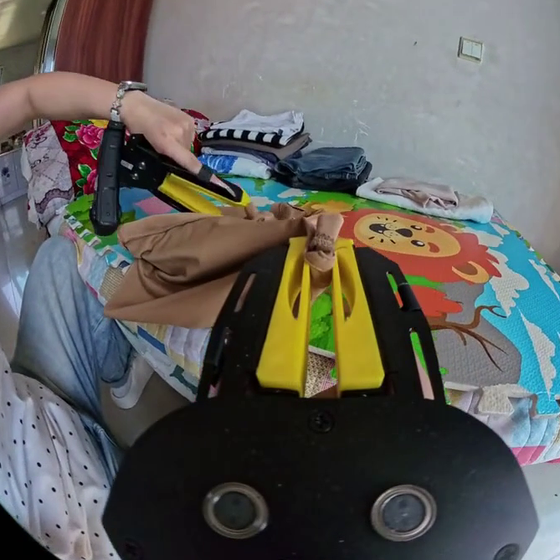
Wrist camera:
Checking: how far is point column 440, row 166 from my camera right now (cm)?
84.5 cm
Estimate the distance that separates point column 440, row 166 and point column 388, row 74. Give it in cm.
51.1 cm
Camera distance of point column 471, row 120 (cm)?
65.1 cm
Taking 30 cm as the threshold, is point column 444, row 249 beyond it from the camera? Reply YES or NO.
YES
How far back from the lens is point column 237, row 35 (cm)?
86.3 cm
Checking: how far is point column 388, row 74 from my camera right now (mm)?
712 mm
